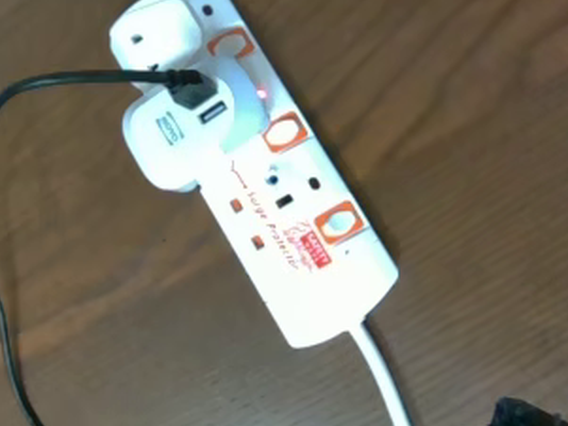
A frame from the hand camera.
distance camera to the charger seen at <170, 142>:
11.6 inches
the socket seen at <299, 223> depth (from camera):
12.6 inches
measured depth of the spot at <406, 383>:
13.2 inches
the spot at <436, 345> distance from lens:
13.2 inches
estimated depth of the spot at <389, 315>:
13.3 inches
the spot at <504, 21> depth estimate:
13.4 inches
